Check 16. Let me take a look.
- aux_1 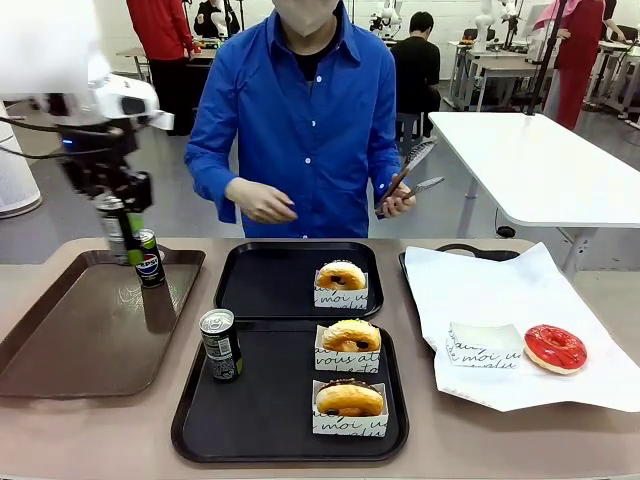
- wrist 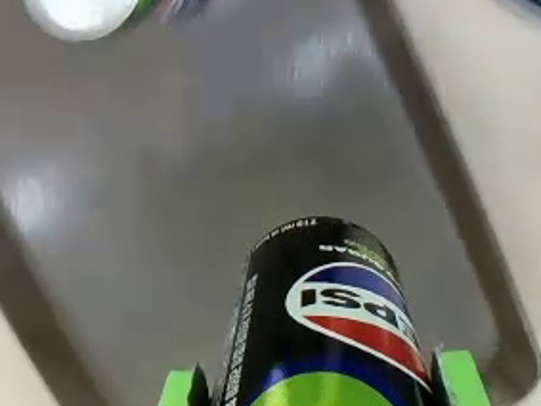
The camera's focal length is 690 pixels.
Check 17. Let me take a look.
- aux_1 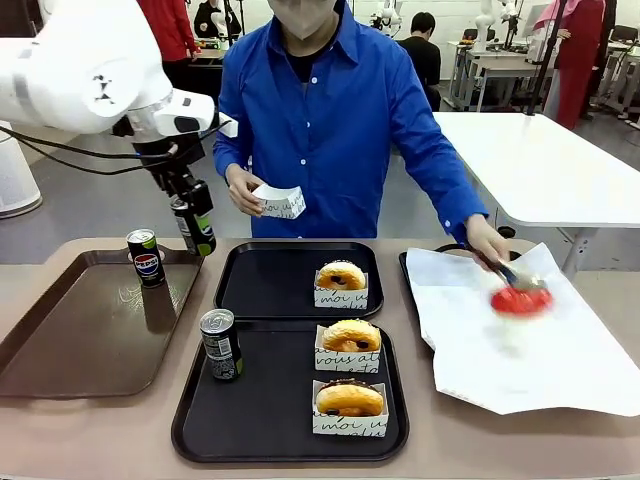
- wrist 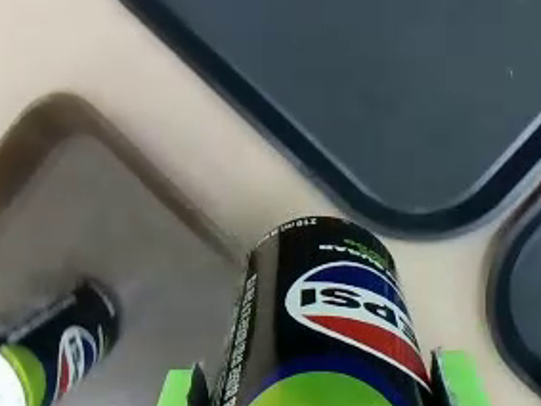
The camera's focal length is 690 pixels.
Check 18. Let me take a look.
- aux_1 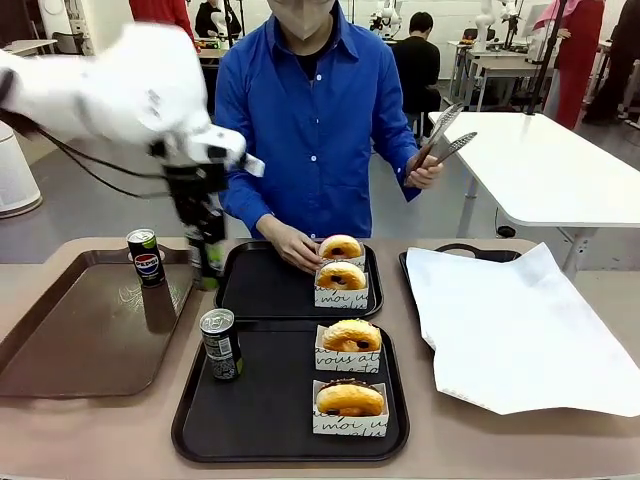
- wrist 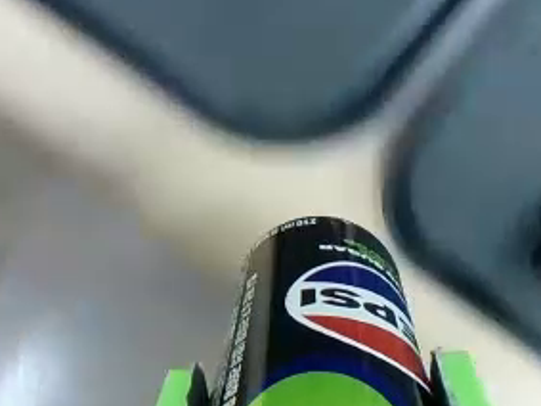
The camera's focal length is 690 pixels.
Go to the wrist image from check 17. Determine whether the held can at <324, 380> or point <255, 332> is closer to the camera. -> Should be the held can at <324, 380>.
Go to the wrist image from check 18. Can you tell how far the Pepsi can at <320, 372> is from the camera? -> Close to 11.8 centimeters.
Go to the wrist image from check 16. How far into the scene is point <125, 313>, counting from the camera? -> Looks like 41.9 centimeters.
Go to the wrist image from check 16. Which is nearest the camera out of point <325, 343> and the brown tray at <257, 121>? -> Should be point <325, 343>.
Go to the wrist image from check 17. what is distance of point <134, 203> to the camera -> Point <134, 203> sits about 36.4 centimeters away.
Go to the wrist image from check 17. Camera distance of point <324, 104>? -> It's roughly 34.2 centimeters from the lens.
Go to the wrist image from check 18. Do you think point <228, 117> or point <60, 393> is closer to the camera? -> Going with point <228, 117>.
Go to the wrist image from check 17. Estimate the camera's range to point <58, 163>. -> 36.7 centimeters, roughly.
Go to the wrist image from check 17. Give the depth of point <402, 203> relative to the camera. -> Its depth is about 34.5 centimeters.
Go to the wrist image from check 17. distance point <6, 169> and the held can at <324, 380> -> ~29.0 centimeters
